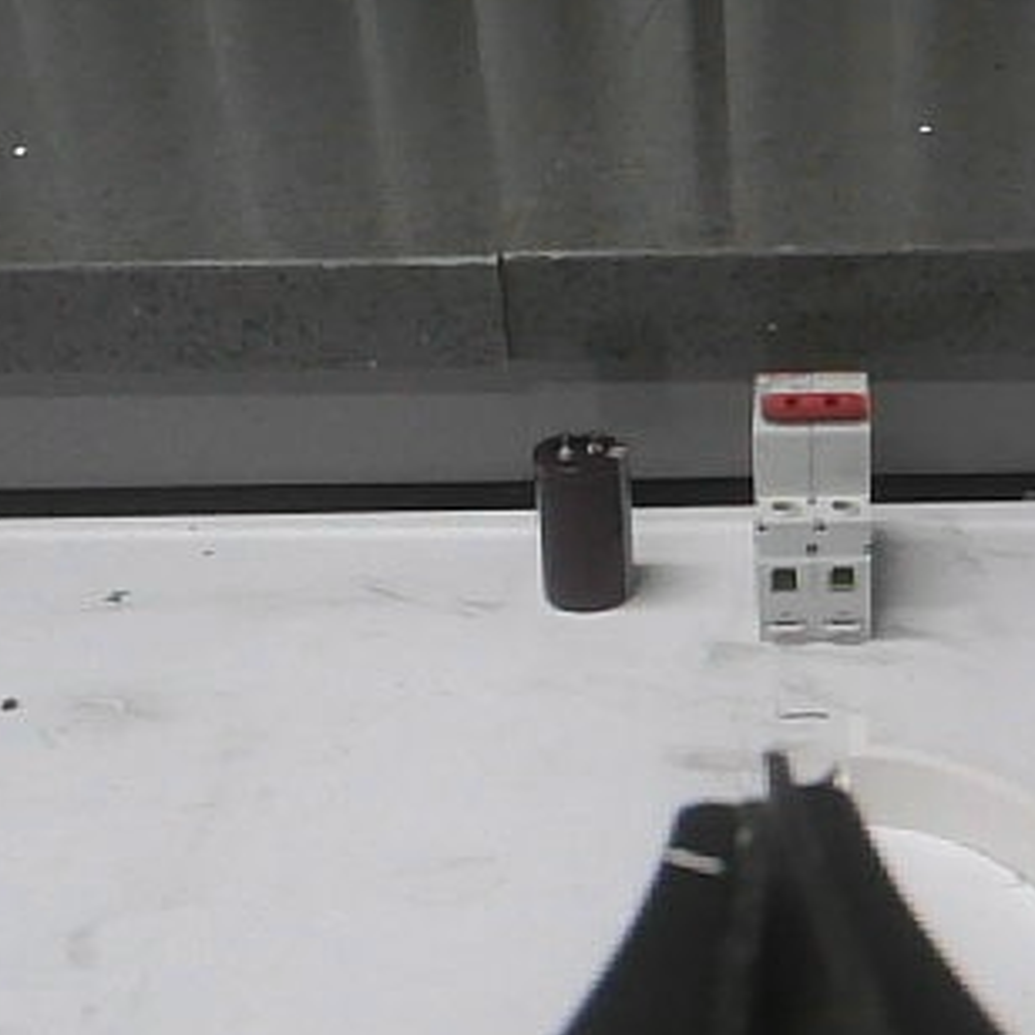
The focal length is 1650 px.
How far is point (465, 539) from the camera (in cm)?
57.6
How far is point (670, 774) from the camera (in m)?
0.448
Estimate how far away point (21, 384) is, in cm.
58.9
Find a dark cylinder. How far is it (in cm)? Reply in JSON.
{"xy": [583, 519], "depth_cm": 51.5}
